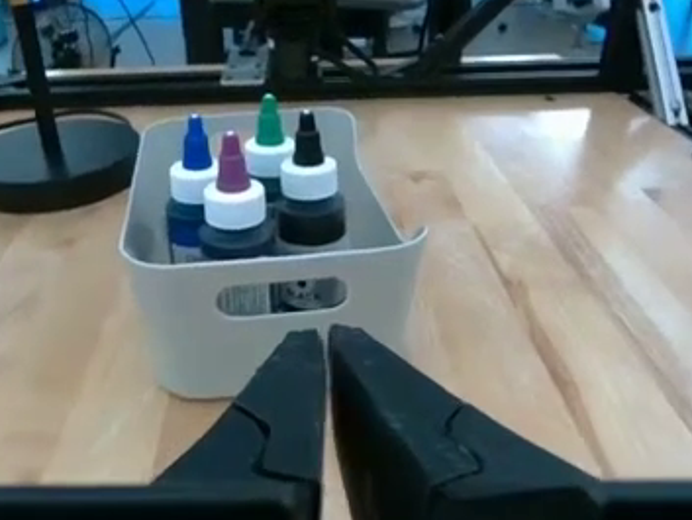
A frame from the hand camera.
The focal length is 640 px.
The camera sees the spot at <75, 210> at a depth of 474 millimetres.
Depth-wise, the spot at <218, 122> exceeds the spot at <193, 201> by 123 millimetres.
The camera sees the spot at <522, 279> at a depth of 408 millimetres.
